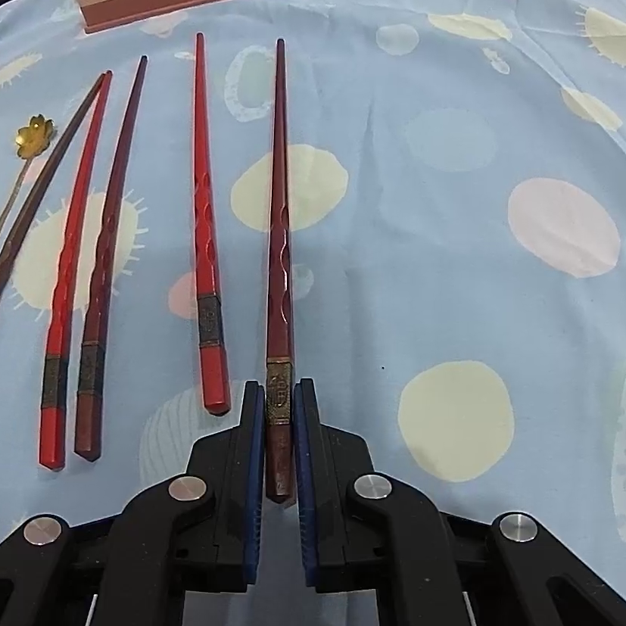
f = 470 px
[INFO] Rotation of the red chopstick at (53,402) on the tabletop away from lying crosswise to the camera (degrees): 86
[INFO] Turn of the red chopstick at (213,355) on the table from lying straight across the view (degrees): 83
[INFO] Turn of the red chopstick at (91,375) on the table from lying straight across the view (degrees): 90
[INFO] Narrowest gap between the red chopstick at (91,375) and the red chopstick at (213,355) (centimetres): 2
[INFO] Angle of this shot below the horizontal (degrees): 61
